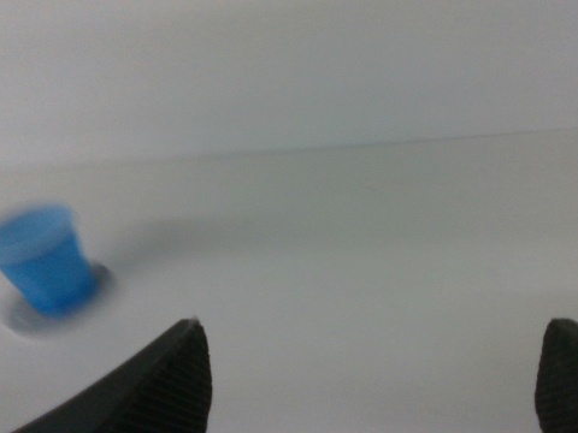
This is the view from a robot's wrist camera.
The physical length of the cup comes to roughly nine centimetres.
